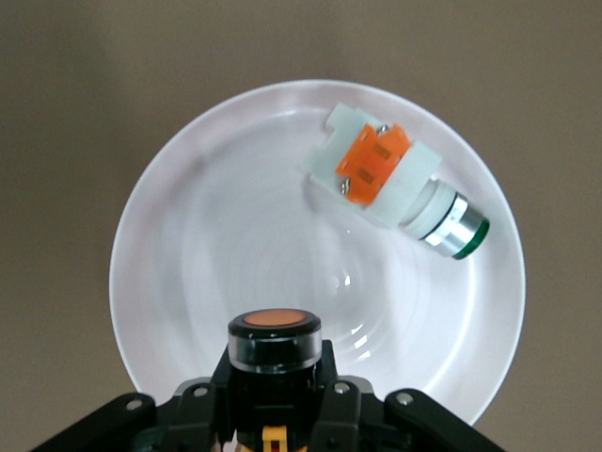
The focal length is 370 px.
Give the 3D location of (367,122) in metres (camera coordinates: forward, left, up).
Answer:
(0.155, -0.027, 0.044)

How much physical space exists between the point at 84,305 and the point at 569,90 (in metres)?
0.260

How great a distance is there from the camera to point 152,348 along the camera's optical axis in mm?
172

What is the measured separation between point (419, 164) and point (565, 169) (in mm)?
86

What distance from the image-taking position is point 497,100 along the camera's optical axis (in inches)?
6.89

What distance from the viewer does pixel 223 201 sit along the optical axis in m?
0.175

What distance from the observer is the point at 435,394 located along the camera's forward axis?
17.4cm

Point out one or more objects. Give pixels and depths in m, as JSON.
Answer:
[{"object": "switch", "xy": [274, 341], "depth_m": 0.115}, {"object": "pink plate", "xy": [189, 244], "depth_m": 0.176}]

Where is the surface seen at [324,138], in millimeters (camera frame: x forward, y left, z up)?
(168, -10, 41)

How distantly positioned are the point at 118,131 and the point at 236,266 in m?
0.088

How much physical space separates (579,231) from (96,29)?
256mm

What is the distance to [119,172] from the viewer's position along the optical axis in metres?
0.178

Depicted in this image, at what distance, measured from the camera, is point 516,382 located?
0.180m

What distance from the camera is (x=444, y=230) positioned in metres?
0.151

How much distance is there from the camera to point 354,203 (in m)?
0.151
